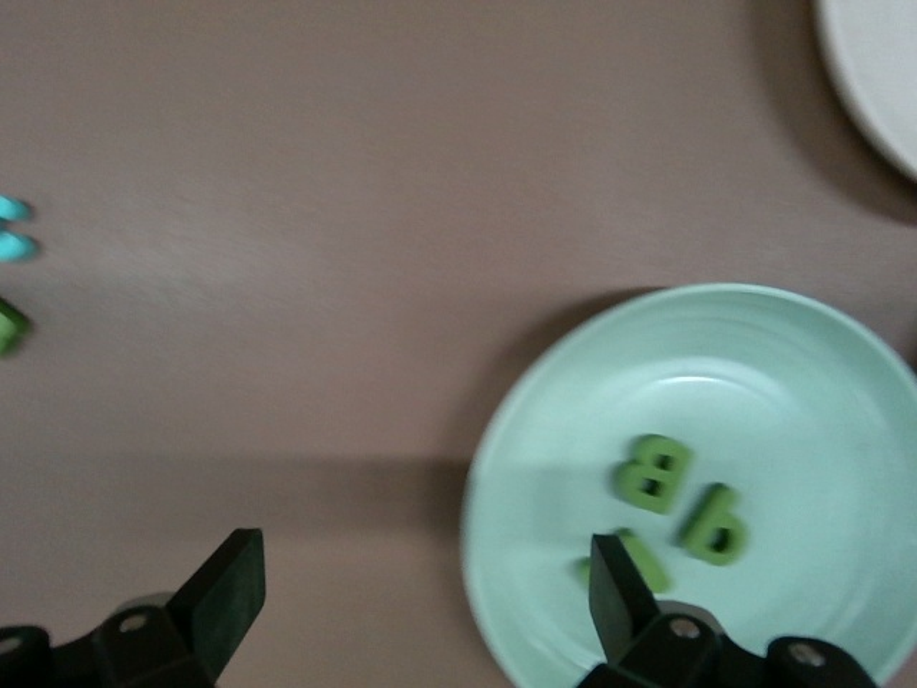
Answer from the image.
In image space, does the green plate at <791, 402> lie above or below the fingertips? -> above
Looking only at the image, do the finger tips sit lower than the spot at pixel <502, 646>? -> no
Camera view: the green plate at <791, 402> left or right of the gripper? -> right
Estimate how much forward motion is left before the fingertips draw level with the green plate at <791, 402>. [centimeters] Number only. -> 7.5
